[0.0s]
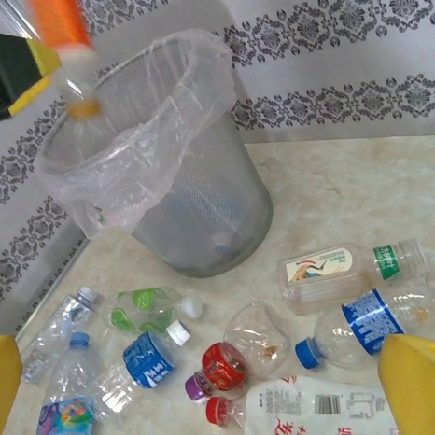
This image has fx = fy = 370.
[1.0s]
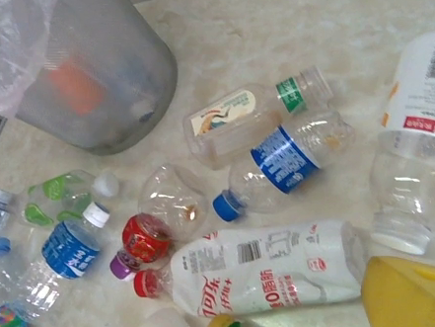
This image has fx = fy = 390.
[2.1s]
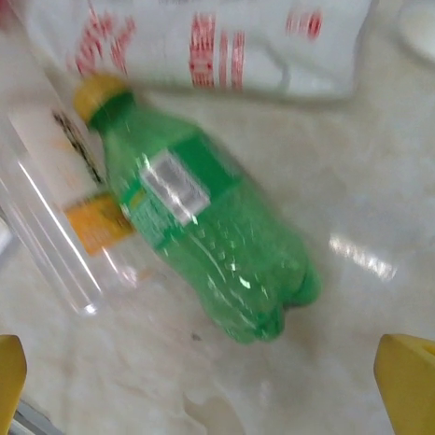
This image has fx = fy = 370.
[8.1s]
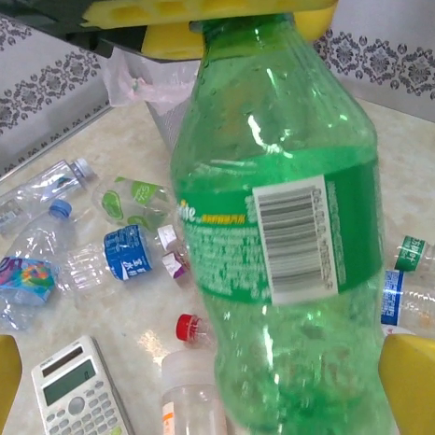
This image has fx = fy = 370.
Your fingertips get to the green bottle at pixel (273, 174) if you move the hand 2 cm right, 4 cm up and 1 cm forward.
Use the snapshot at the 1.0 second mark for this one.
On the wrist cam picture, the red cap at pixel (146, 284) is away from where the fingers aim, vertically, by 26 cm down.
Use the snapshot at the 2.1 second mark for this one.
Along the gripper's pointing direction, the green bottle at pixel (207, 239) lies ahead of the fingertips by 8 cm.
